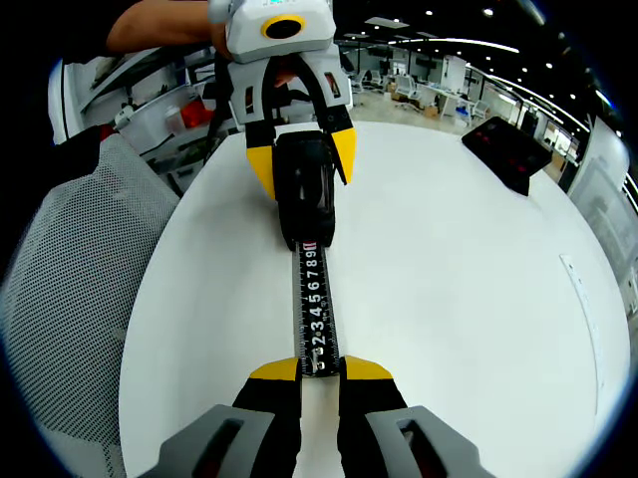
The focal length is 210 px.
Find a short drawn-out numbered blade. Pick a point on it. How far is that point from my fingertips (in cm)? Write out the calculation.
Where the fingertips would meet: pixel (327, 350), depth ≈ 12.5 cm
Short drawn-out numbered blade: pixel (313, 301), depth ≈ 14.1 cm
Forward = object depth - fingertip depth = 14.1 - 12.5 = 1.6 cm
Right of the fingertips ≈ -0.9 cm
Down from the fingertips ≈ -3.0 cm
Distance = √(forward² + right² + down²) = √(1.6² + (-0.9)² + (-3.0)²) = 3.5 cm
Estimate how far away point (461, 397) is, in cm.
9.7
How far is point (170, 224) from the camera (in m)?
0.221
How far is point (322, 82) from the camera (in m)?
0.128
